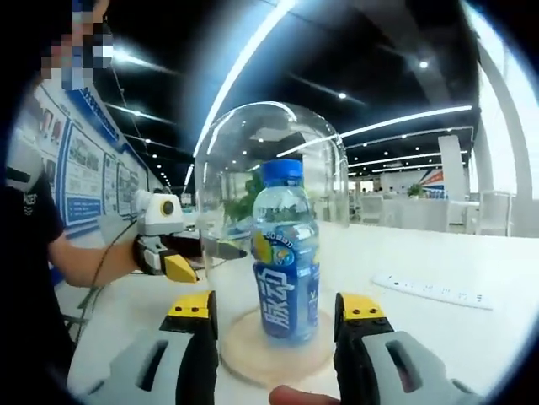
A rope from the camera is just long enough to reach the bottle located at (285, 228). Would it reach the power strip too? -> no
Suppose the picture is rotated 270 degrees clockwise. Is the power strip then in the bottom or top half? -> top
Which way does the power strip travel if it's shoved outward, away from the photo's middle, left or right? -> right
